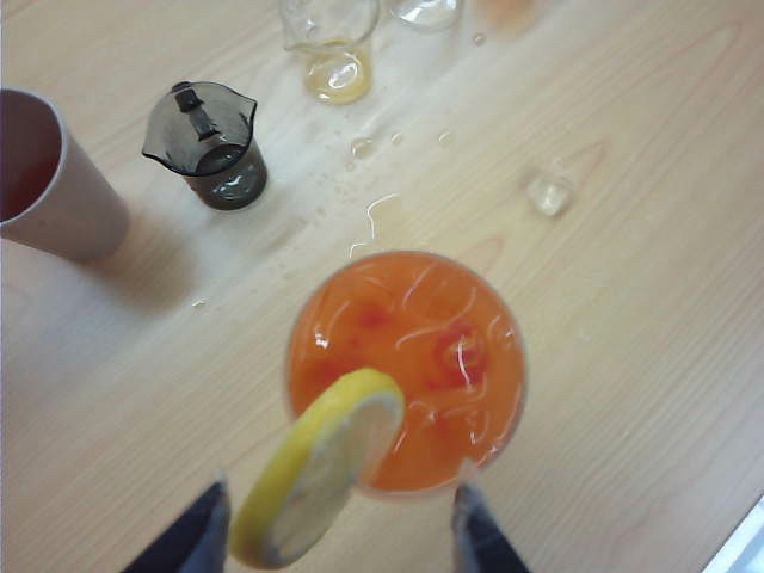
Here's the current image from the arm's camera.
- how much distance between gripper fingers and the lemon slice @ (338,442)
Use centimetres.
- 2.4 cm
